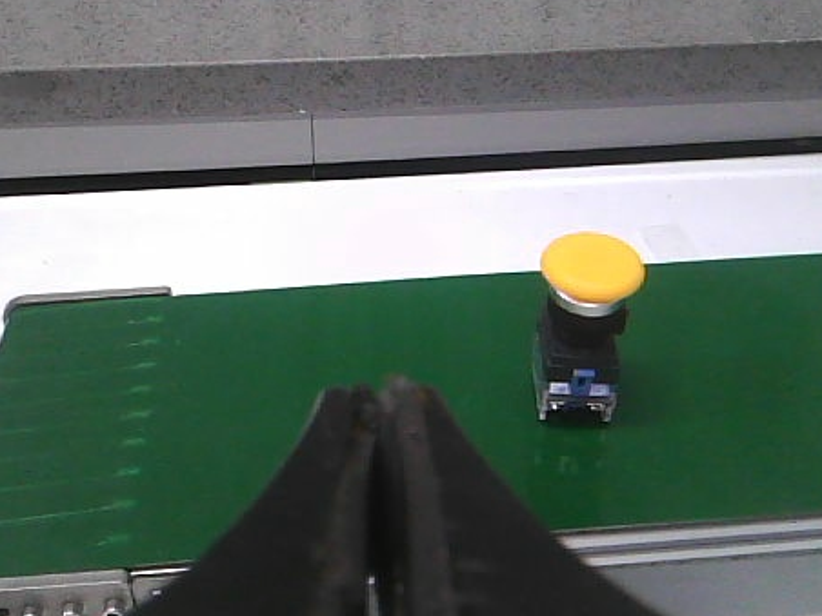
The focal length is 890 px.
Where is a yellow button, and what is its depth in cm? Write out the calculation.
Pixel: (595, 268)
Edges: (541, 268), (644, 268)
Size in the image = 644 - 541 = 103 px
Real size ≈ 3.8 cm
Depth = focal length * real size / size in the image = 890 * 3.8 / 103 = 32.8 cm
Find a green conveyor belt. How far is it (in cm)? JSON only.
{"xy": [788, 382], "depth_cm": 38.5}
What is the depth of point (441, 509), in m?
0.083
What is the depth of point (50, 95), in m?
0.580
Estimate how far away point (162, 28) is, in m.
0.615
